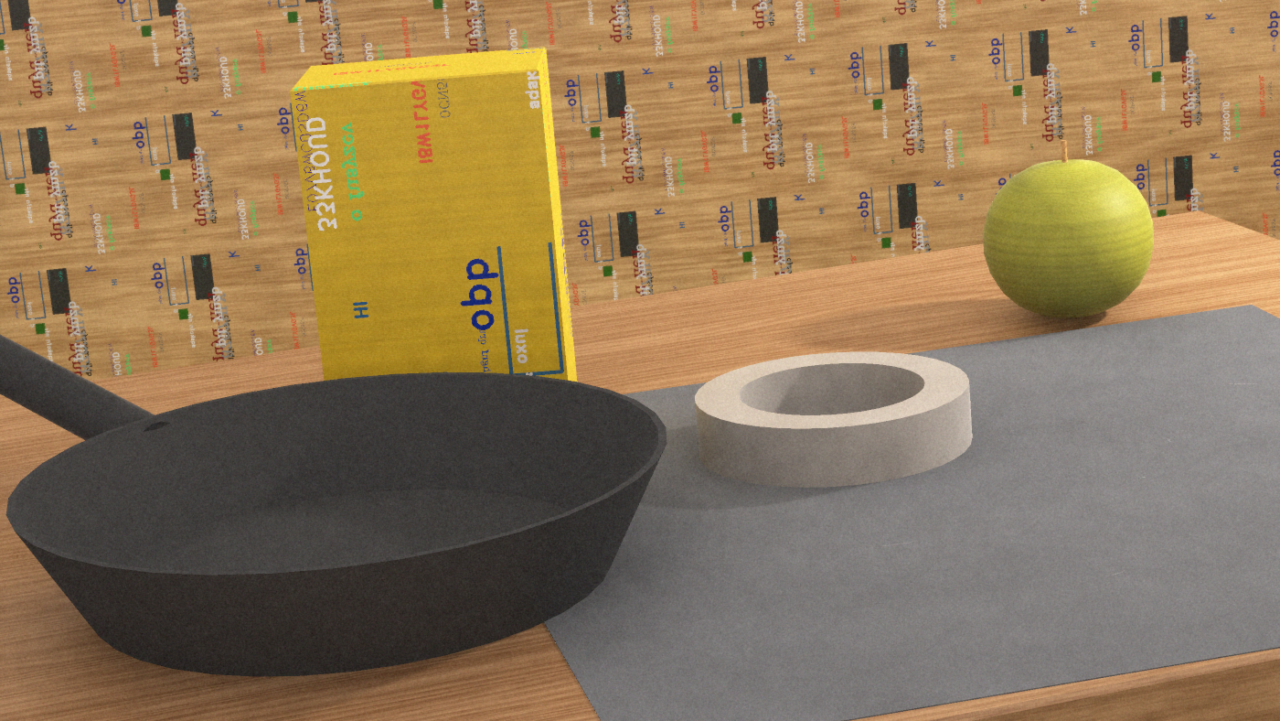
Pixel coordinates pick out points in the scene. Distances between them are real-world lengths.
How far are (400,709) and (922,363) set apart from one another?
34.1 cm

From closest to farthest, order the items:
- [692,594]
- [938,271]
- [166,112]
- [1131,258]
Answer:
[692,594], [1131,258], [938,271], [166,112]

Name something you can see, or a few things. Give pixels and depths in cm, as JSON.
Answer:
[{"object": "box", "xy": [434, 216], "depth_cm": 112.7}]

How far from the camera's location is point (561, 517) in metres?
0.92

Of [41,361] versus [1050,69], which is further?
[1050,69]

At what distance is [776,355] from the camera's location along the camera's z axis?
4.183 ft

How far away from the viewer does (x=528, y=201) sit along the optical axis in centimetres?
112.5

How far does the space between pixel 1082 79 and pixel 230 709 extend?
11.523 feet

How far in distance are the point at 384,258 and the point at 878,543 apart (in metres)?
0.25

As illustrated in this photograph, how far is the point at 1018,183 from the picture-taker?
127.6 cm

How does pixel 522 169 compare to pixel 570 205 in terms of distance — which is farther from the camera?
pixel 570 205

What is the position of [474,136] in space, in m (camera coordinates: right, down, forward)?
(-0.067, -0.091, 1.118)

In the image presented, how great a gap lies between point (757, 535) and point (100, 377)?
3352 mm

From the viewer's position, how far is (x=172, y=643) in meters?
0.93

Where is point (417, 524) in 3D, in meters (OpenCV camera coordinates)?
(-0.086, 0.063, 1.061)

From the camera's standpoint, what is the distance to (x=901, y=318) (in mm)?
1320

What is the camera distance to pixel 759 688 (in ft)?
2.89

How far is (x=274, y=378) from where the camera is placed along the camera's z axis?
1.31m
